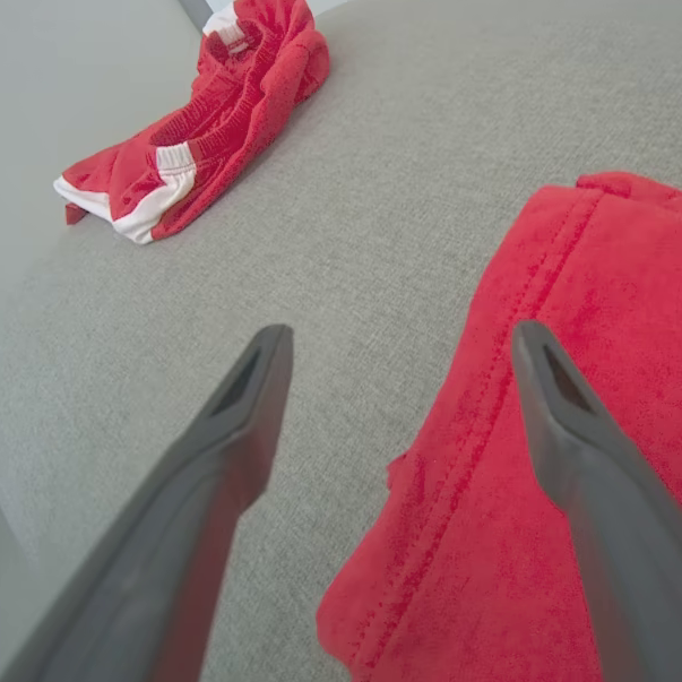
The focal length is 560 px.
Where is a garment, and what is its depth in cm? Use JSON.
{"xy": [150, 182], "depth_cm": 31.2}
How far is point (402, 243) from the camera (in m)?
0.226
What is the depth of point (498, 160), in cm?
23.4
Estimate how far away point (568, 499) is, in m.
0.076
